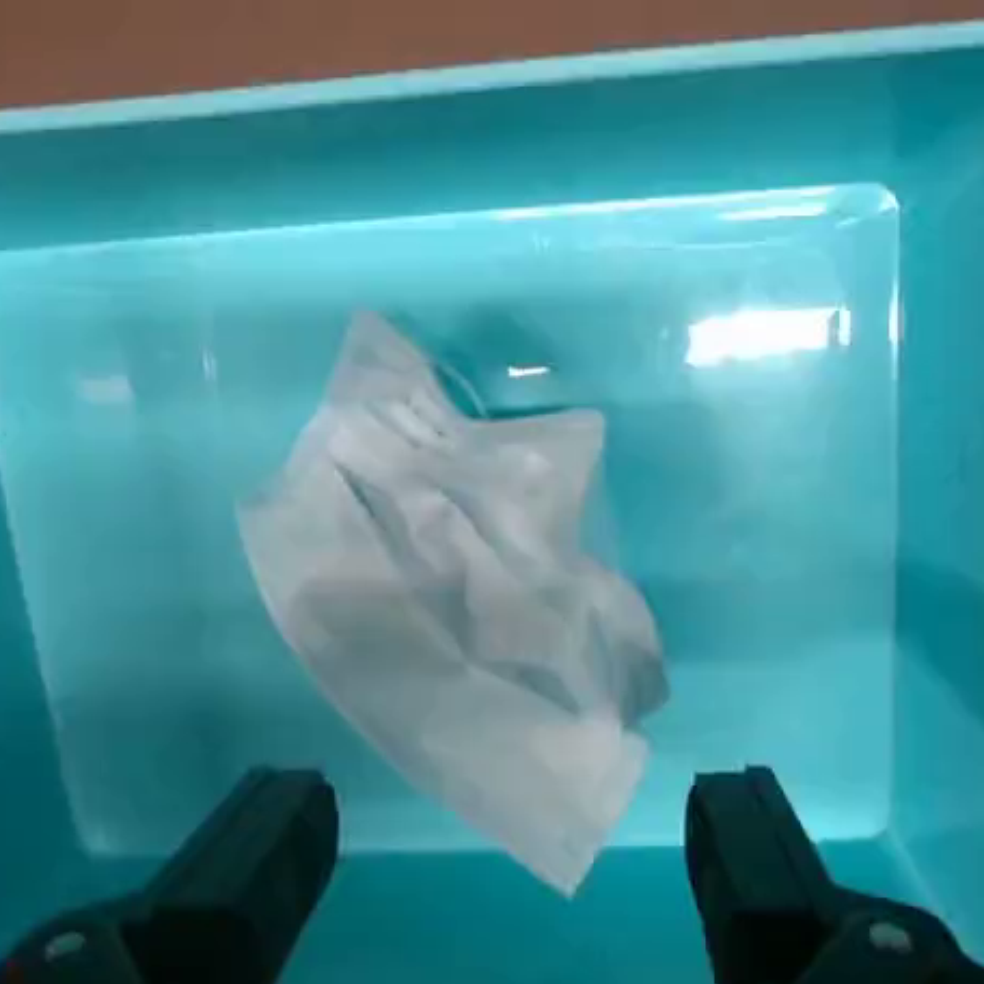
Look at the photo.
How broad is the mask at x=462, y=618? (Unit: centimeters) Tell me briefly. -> Close to 14.0 centimeters.
